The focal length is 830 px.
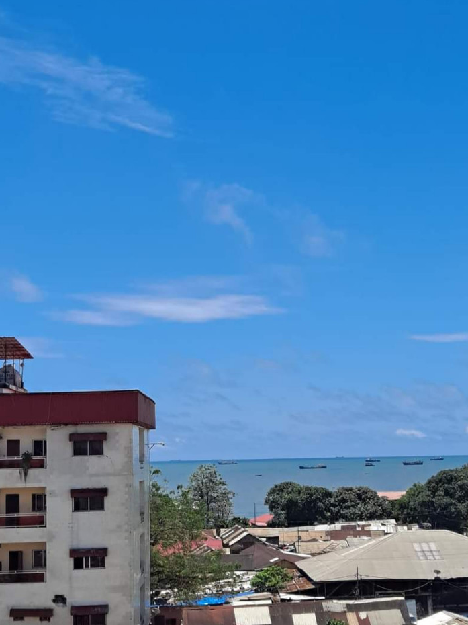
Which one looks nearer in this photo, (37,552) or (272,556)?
(37,552)

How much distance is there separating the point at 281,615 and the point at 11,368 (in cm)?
1837

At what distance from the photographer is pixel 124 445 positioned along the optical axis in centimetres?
3796

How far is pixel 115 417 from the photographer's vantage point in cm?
3781

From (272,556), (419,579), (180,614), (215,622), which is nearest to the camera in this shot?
(215,622)

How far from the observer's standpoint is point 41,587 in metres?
36.5

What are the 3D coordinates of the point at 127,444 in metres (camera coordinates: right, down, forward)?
(-4.86, 6.07, 38.02)

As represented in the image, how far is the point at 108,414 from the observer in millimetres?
37910

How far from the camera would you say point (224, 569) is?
169ft

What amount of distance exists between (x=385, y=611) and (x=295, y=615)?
4.00 m

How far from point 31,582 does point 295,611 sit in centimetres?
1172

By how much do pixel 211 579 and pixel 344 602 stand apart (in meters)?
13.4

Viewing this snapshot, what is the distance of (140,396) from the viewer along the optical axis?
3924cm

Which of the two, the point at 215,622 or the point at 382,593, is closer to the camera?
the point at 215,622

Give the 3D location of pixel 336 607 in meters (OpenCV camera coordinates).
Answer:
(4.74, 13.61, 37.94)

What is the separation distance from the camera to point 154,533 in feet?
169

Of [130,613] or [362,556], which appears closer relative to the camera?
[130,613]

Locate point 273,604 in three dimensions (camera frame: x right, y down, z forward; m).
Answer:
(1.80, 13.31, 37.51)

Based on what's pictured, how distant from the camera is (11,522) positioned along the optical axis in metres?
37.1

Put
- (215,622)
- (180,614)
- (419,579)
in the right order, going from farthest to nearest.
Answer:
(419,579), (180,614), (215,622)

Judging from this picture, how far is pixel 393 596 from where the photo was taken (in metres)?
50.4

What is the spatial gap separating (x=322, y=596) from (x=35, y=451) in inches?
892

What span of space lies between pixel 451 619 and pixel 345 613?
7087 mm
